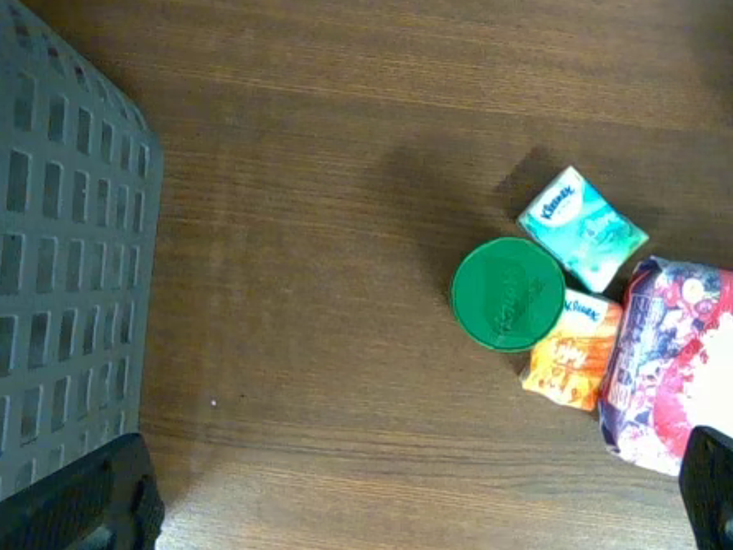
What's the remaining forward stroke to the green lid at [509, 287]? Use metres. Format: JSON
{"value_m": 0.203}
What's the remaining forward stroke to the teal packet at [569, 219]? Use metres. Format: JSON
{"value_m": 0.268}
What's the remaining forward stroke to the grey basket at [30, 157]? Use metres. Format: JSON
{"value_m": 0.177}
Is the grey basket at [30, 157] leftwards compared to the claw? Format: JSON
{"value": true}
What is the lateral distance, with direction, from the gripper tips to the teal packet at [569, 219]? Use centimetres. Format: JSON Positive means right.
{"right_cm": 9.8}
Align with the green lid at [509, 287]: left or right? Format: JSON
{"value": "right"}
